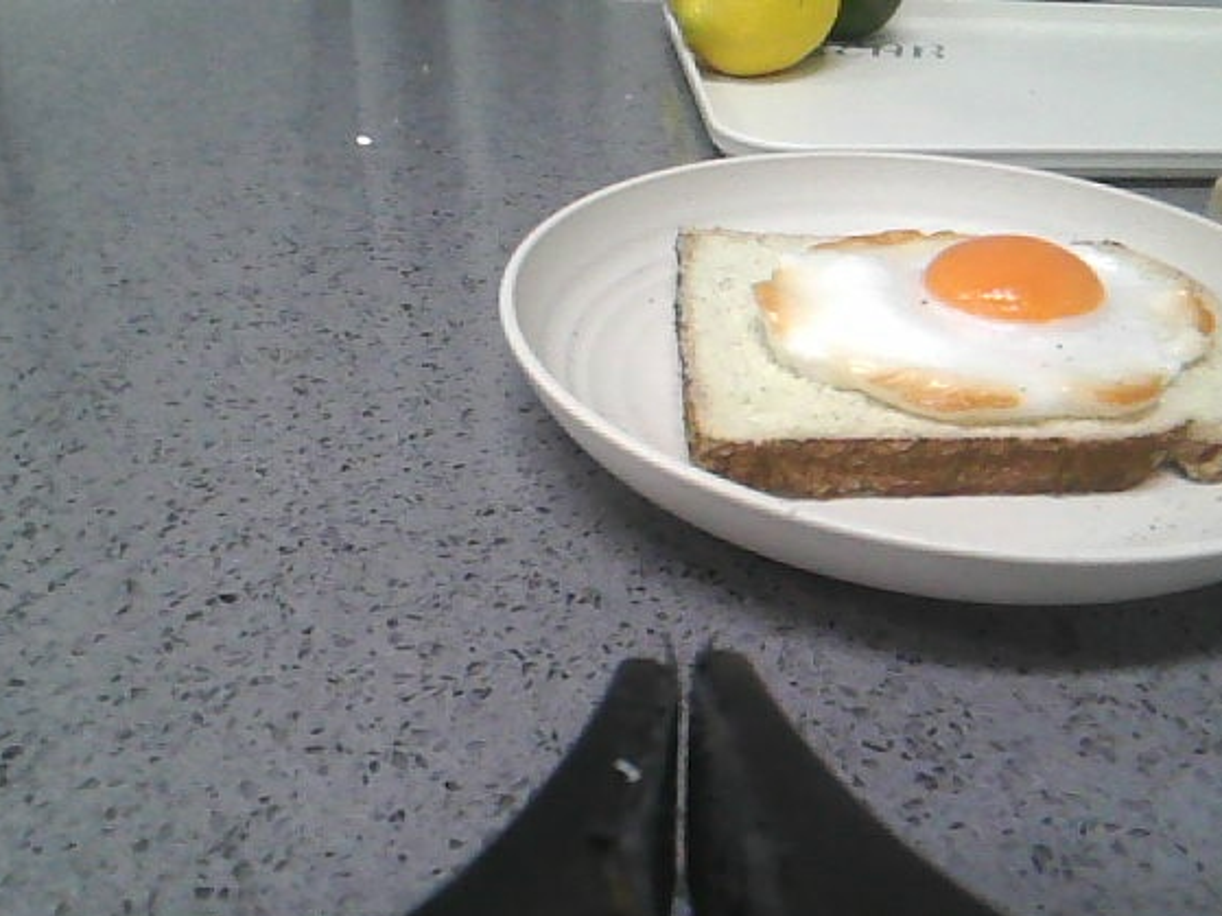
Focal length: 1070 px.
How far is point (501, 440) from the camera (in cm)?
24.5
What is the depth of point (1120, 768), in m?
0.170
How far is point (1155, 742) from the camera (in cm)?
17.5
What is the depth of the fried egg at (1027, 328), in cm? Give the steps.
Real size ≈ 10.4 cm
Edges: (763, 323), (1209, 333)
Apparent size = √((1209 − 763)² + (333 − 323)²) = 446 px
Depth = focal length × real size ÷ apparent size = 1070 × 10.4 ÷ 446 = 25.0 cm
